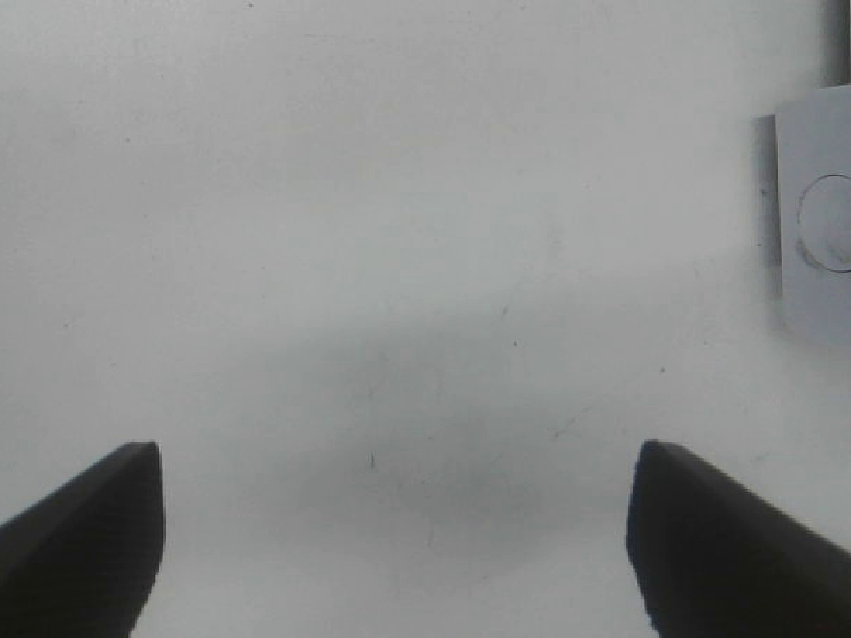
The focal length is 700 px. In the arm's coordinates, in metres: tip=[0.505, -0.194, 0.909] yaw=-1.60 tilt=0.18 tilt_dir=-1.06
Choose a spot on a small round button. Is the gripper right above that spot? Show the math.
Small round button: at (824, 214)
Spot straight below the gripper: (327, 281)
Error right in the image ≈ 0.180 m
Error up in the image ≈ 0.029 m
Image right, in the arm's axes = (cos(yaw), sin(yaw)) = (cos(-1.60), sin(-1.60)) = (-0.029, -1.000)
Image up, in the arm's axes = (-sin(yaw), cos(yaw)) = (1.000, -0.029)
Move = error right · image right + error up · image up = 0.180 · (-0.029, -1.000) + 0.029 · (1.000, -0.029) = (0.024, -0.181) m
Target = tip + move = (0.505, -0.194) + (0.024, -0.181) = (0.529, -0.375) m
Length of the move = √(0.024² + (-0.181)²) = 0.183 m
Lined up (within 0.02 m)? 0.183 ≥ 0.02, so no
